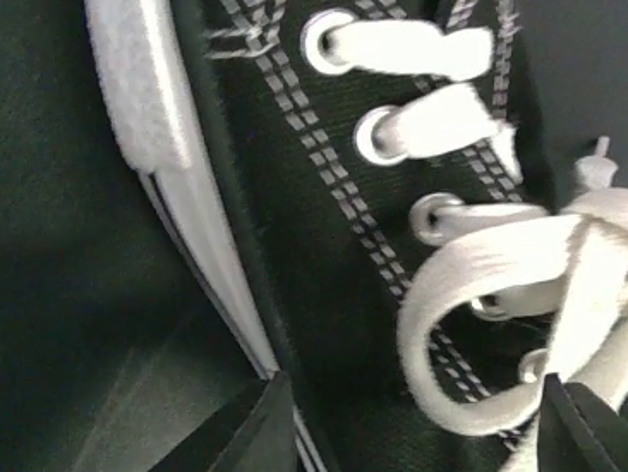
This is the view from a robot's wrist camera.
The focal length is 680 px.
In your own frame, how far and which ways do you need to move to touch the shoe, in mm?
=> 15 mm left, 41 mm up and 27 mm forward
